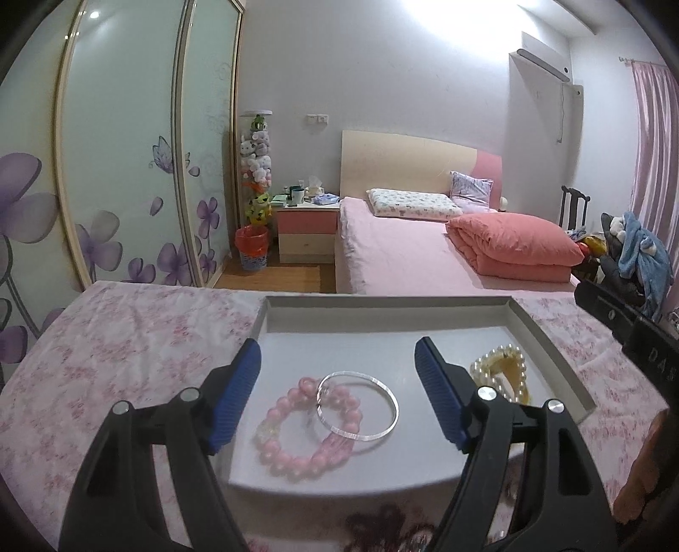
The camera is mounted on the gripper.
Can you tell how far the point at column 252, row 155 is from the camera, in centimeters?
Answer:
172.2
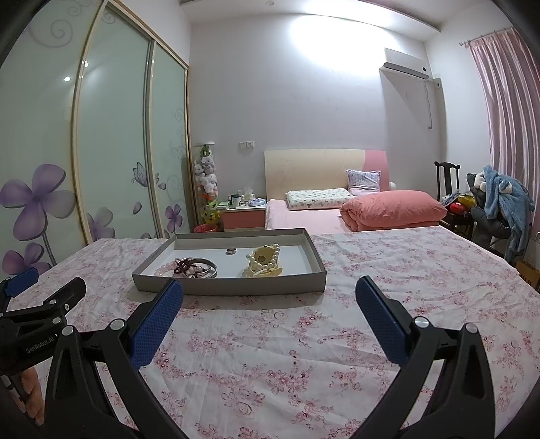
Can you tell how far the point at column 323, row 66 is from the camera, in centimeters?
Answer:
196.6
